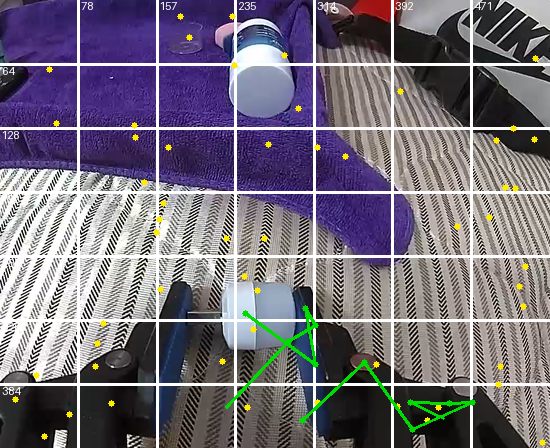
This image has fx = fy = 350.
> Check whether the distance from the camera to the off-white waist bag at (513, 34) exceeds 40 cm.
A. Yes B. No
B.
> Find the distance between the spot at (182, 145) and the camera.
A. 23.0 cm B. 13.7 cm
B.
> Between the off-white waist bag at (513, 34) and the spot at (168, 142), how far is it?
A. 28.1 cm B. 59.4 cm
A.
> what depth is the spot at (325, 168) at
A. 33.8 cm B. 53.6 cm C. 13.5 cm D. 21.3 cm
C.
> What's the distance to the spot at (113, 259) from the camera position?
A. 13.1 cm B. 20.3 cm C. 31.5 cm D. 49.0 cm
A.
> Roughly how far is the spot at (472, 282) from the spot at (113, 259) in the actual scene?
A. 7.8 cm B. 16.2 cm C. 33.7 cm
B.
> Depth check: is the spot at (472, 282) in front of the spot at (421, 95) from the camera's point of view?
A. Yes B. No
A.
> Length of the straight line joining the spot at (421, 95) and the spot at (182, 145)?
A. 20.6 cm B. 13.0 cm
A.
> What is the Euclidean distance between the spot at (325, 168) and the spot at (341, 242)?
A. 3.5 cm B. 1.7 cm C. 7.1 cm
A.
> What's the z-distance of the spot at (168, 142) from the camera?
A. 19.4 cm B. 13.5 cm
B.
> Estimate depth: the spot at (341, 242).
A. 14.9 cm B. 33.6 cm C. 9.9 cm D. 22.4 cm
A.
